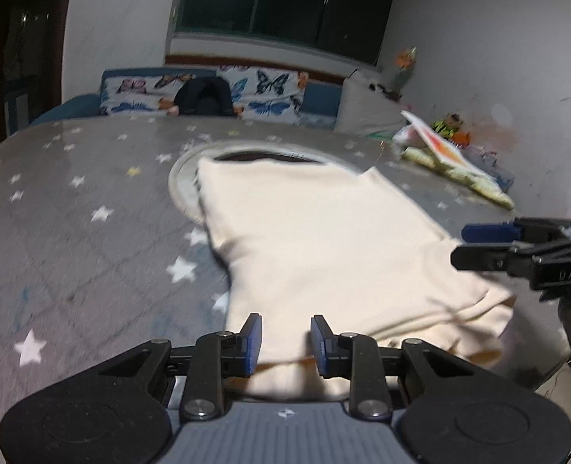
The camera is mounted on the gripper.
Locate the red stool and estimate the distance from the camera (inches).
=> I'd need a view that shows the red stool, and this one doesn't.
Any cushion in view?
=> yes
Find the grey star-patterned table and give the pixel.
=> x=68, y=229
